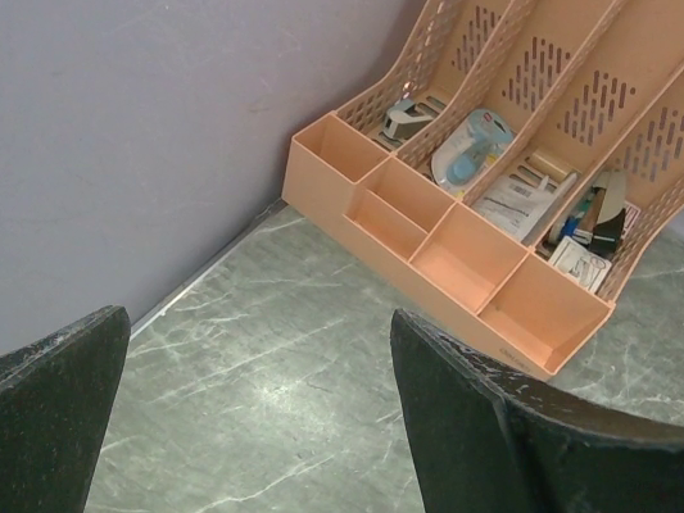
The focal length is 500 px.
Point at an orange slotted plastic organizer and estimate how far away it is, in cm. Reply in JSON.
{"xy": [566, 41], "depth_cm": 56.5}
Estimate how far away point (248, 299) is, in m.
0.491
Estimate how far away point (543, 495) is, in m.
0.075
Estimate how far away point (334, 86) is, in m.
0.529
